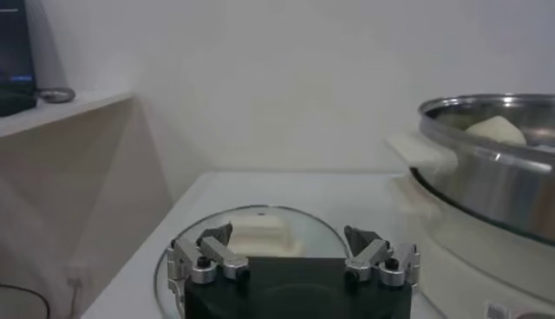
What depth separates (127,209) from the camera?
801 millimetres

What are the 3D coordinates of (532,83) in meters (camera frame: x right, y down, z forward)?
(0.507, -0.153, 0.563)

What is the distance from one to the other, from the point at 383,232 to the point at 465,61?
39.0cm

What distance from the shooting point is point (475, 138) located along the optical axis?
0.778ft

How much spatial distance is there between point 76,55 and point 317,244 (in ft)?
2.220

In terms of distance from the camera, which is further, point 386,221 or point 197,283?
point 386,221

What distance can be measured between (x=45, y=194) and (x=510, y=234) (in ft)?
3.417

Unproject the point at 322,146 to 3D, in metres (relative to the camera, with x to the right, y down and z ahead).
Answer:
(0.101, -0.032, 0.668)

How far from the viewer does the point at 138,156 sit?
2.403ft

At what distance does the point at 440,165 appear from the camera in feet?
0.856

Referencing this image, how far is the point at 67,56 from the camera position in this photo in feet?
2.147

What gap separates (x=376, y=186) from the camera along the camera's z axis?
596 mm

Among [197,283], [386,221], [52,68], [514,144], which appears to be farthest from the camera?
[52,68]

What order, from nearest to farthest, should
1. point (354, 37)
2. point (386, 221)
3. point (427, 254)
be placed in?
point (427, 254)
point (386, 221)
point (354, 37)

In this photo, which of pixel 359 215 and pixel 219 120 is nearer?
pixel 359 215

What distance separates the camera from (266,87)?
2.073ft

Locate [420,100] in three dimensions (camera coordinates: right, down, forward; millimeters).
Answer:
(303, -128, 608)

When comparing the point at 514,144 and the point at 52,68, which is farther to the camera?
the point at 52,68

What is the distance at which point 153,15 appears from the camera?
1.971ft

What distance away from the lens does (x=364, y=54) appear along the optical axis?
23.04 inches

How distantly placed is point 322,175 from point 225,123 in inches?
10.13

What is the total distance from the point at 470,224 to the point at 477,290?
0.222ft

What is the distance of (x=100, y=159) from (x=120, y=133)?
0.347ft
